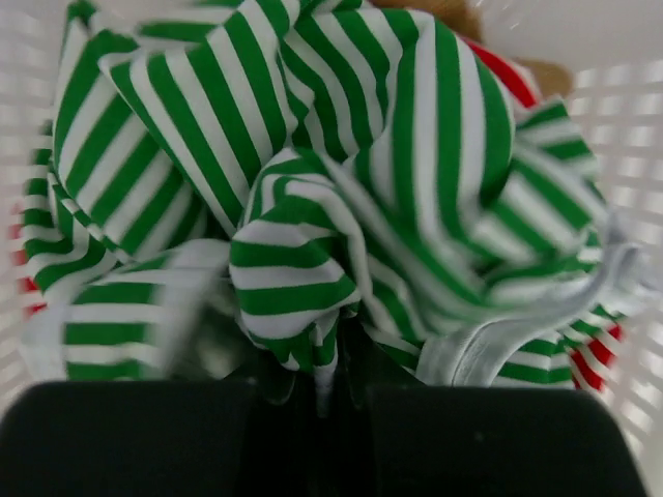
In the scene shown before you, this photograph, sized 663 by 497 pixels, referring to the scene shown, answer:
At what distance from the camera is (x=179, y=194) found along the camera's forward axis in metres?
0.114

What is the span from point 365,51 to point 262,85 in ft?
0.099

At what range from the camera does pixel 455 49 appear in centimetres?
9.6

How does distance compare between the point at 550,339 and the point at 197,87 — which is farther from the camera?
the point at 550,339

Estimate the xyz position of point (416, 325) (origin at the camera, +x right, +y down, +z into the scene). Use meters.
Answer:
(0.023, 0.020, 0.110)

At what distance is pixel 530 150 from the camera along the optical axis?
100mm

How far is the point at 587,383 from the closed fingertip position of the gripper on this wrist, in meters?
0.108

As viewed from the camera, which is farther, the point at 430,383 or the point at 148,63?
the point at 148,63

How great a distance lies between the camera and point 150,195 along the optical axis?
111mm

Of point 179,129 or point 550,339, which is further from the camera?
point 550,339

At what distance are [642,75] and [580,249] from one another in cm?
7.6

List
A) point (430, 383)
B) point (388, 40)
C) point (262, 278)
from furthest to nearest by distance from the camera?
point (388, 40) → point (262, 278) → point (430, 383)

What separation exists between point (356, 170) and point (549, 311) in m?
0.074

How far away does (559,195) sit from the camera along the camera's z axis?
96mm

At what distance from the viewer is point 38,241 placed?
0.127 meters

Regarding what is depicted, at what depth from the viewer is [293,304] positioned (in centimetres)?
8.7

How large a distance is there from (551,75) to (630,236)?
7.2 centimetres

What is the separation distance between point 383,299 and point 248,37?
77 millimetres

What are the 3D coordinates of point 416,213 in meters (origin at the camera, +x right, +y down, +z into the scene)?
(0.020, -0.009, 0.096)

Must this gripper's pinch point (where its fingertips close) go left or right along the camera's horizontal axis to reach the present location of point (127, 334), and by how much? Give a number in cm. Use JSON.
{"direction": "left", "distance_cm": 4.6}

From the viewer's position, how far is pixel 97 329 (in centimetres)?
9.6

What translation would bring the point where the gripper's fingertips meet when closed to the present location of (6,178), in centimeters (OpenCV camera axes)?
(-12.2, -4.7, 0.3)

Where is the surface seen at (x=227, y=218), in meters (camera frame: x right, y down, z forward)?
(-0.030, -0.010, 0.115)

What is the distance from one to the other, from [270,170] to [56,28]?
12.5cm

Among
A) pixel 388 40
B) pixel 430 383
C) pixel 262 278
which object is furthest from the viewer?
pixel 388 40

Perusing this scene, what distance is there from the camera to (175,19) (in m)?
0.114

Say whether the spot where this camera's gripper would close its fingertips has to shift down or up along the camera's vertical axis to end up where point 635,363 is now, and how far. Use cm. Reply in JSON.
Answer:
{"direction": "down", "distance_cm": 2.0}
